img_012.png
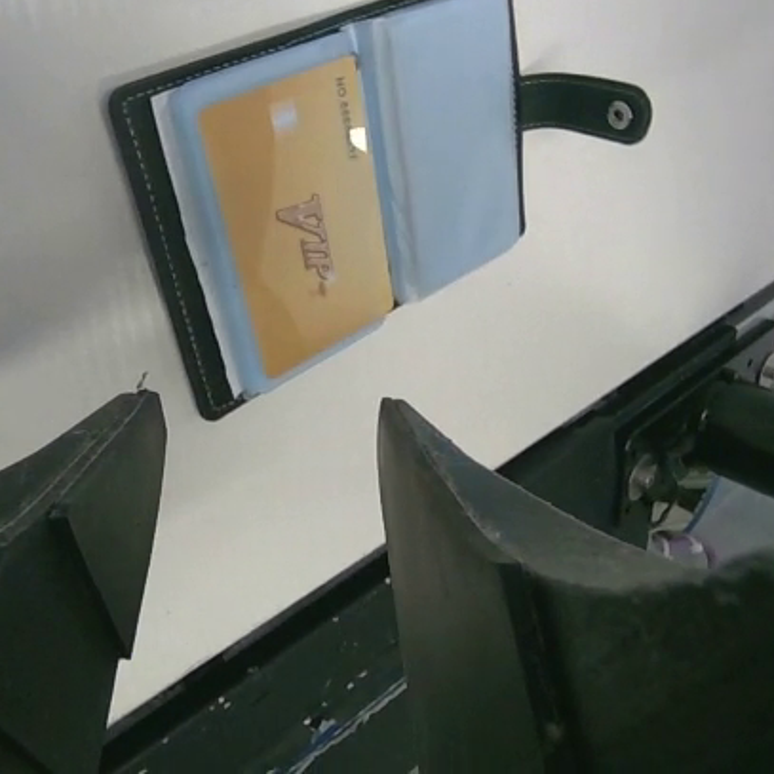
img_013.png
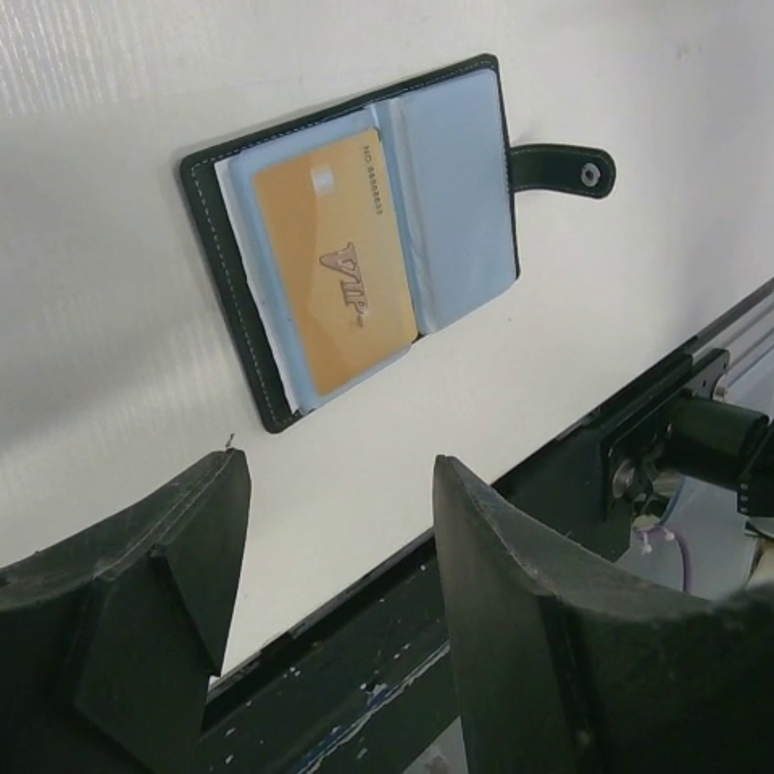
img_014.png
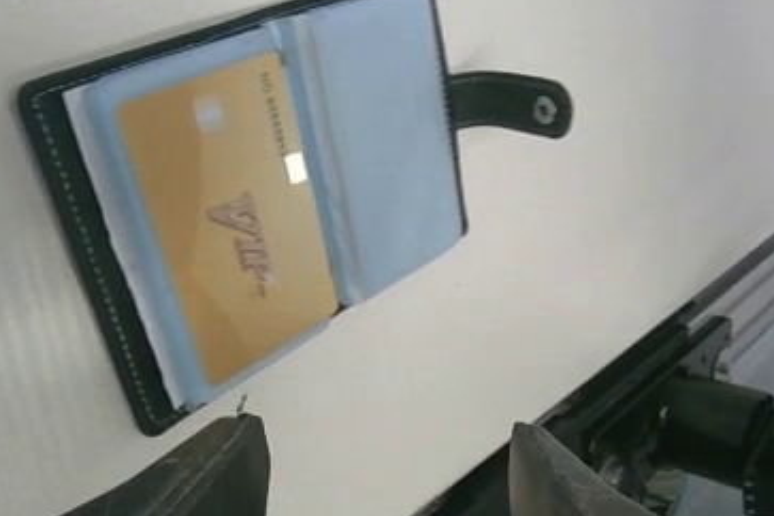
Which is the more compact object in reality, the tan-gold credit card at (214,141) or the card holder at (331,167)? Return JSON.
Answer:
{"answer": "tan-gold credit card"}
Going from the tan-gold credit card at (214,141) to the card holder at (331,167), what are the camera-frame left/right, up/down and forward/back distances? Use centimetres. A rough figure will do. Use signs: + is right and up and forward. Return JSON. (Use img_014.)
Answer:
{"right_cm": 3, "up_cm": 0, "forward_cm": 3}
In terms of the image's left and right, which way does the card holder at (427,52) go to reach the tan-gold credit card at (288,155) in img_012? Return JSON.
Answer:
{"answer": "left"}
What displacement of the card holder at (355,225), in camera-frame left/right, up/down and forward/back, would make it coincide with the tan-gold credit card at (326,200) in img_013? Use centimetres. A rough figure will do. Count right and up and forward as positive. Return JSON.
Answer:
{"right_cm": -1, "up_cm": 1, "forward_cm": -1}
